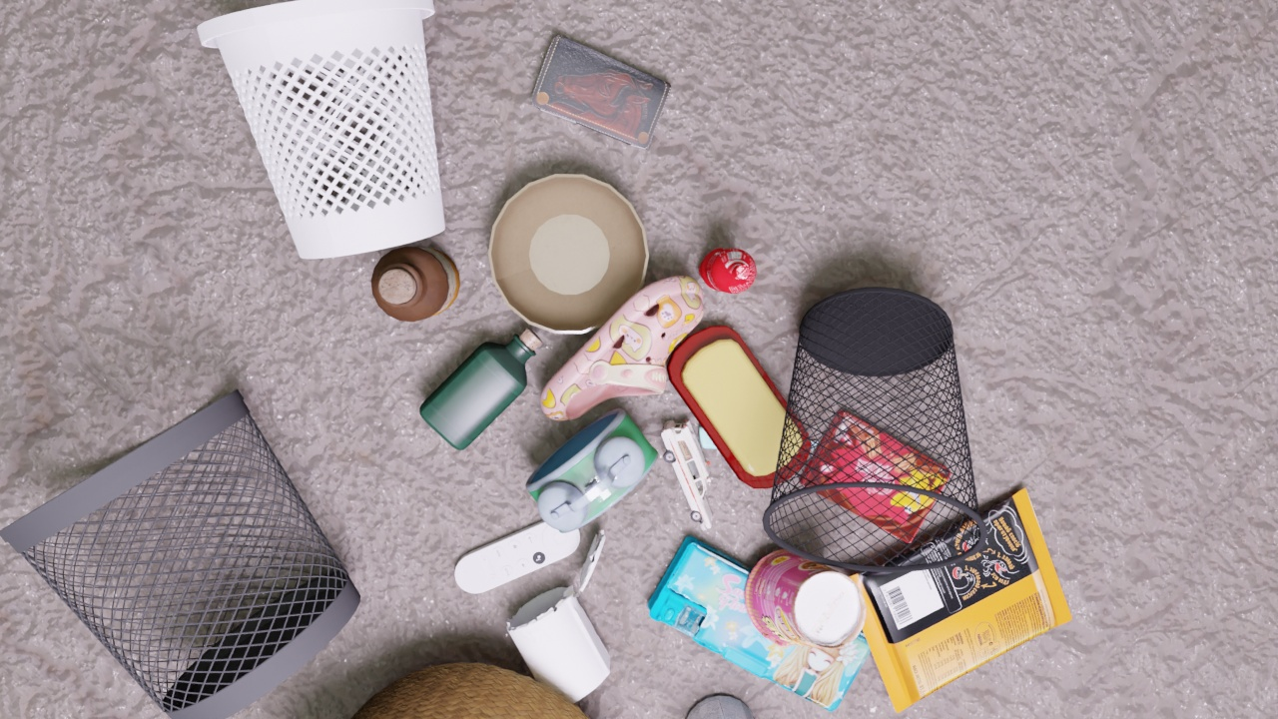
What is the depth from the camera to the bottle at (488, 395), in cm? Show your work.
Opposite edges: (436, 432), (535, 332)
Physical size across the line of sight ≈ 13.8 cm
Size in the image = √((535 - 436)² + (432 - 332)²) = 141 px
Focal length ≈ 920 px
Depth = focal length · physical size / size in the image = 920 · 13.8 / 141 = 90.0 cm
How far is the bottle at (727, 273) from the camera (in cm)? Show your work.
Opposite edges: (698, 270), (756, 270)
Physical size across the line of sight ≈ 5.5 cm
Size in the image = 756 - 698 = 58 px
Depth = focal length · physical size / size in the image = 920 · 5.5 / 58 = 87.2 cm
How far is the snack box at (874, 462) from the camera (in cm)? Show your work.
Opposite edges: (818, 443), (931, 507)
Physical size across the line of sight ≈ 13.5 cm
Size in the image = √((931 - 818)² + (507 - 443)²) = 130 px
Depth = focal length · physical size / size in the image = 920 · 13.5 / 130 = 95.5 cm
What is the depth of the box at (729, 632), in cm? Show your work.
Opposite edges: (663, 574), (853, 681)
Physical size across the line of sight ≈ 22.7 cm
Size in the image = √((853 - 663)² + (681 - 574)²) = 218 px
Depth = focal length · physical size / size in the image = 920 · 22.7 / 218 = 95.8 cm
